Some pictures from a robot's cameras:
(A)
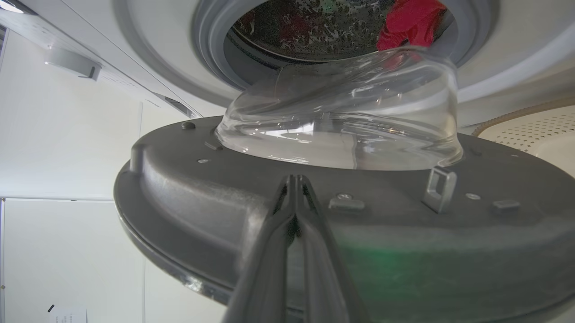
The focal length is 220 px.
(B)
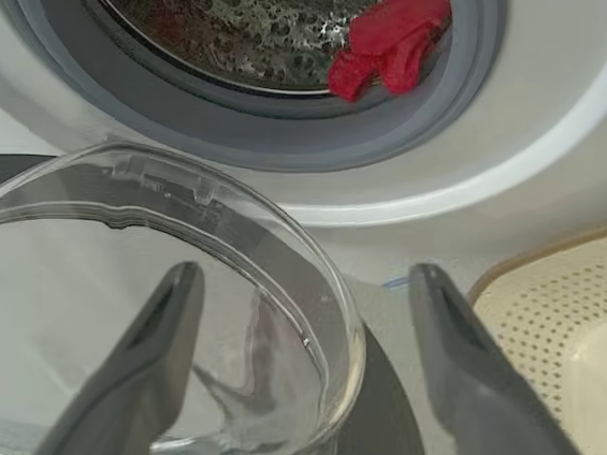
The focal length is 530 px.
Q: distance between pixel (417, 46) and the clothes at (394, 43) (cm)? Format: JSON {"estimate_cm": 1.9}
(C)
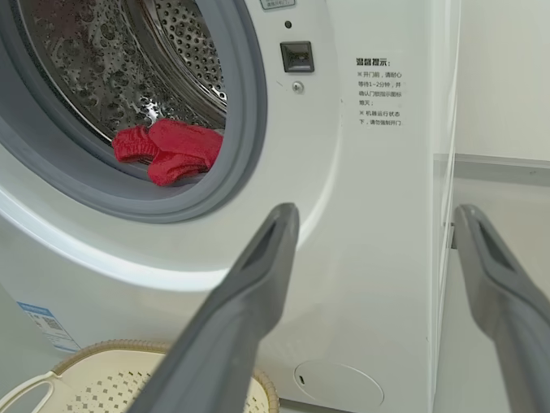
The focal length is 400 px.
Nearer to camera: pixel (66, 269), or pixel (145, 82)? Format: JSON {"estimate": "pixel (66, 269)"}
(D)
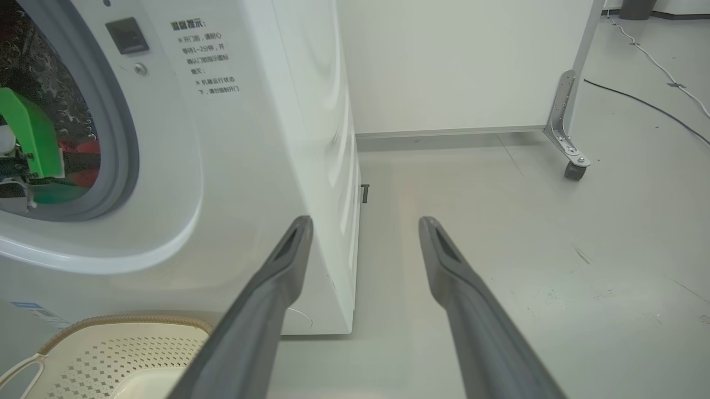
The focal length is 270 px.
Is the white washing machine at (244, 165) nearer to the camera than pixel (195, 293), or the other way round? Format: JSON {"estimate": "white washing machine at (244, 165)"}
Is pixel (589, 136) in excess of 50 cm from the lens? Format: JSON {"estimate": true}
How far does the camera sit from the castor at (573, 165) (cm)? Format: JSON {"estimate_cm": 67.1}
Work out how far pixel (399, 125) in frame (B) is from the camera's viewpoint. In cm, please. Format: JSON {"estimate_cm": 39.4}
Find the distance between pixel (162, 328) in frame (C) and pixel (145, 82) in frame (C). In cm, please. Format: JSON {"estimate_cm": 41.3}
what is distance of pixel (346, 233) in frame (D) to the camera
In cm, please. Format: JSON {"estimate_cm": 46.5}
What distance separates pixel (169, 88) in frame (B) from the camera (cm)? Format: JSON {"estimate_cm": 48.2}
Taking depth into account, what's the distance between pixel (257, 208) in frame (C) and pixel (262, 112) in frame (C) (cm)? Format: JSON {"estimate_cm": 9.4}
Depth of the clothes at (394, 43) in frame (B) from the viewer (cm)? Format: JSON {"estimate_cm": 40.6}
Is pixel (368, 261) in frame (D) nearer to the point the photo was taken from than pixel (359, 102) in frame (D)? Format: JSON {"estimate": true}
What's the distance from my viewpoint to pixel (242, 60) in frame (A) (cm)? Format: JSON {"estimate_cm": 30.6}
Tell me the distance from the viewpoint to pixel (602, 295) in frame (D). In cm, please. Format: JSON {"estimate_cm": 45.4}
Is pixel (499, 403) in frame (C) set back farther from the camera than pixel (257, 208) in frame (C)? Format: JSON {"estimate": true}
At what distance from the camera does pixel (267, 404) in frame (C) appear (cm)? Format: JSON {"estimate_cm": 40.9}
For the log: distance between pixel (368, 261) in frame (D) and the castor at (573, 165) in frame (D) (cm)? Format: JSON {"estimate_cm": 57.8}
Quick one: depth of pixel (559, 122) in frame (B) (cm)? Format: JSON {"estimate_cm": 35.4}
